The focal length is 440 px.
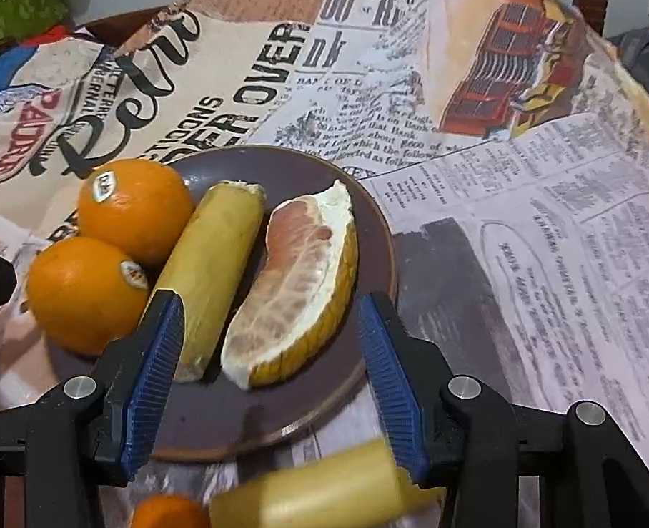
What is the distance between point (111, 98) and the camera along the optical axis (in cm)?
38.6

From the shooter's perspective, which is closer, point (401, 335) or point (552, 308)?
point (401, 335)

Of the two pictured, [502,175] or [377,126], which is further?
[377,126]

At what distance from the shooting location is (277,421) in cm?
17.6

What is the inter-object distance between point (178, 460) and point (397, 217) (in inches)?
6.59

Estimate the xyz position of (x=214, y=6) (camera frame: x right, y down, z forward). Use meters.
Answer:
(-0.122, -0.296, 0.438)

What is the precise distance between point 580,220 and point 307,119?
216mm

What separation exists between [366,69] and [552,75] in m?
0.17

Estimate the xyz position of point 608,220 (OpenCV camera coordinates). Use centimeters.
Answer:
(17.4, -1.9, 22.8)

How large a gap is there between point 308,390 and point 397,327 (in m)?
0.09

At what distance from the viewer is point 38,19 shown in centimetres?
116.1

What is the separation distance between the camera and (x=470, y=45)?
1.192 feet

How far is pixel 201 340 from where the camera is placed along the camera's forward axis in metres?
0.19

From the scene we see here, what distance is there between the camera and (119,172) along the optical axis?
0.690 feet

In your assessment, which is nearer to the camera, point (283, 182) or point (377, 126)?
point (283, 182)

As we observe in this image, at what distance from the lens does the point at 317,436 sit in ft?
0.60

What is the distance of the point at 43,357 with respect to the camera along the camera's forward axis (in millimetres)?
210

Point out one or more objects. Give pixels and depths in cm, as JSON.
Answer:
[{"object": "printed tablecloth", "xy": [567, 223], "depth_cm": 22.9}, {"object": "dark purple plate", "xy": [372, 223], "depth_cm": 22.7}, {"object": "pomelo wedge", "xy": [298, 285], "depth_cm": 20.2}]
